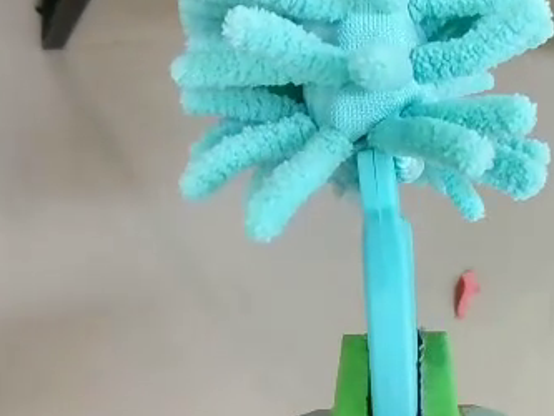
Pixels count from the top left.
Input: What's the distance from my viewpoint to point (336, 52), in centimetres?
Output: 11.4 cm
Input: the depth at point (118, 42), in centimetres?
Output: 28.5 cm
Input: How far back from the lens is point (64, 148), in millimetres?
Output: 275 mm
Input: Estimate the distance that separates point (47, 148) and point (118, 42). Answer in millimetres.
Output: 63 mm
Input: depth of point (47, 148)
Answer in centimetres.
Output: 27.1 cm
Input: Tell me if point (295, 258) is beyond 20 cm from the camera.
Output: yes
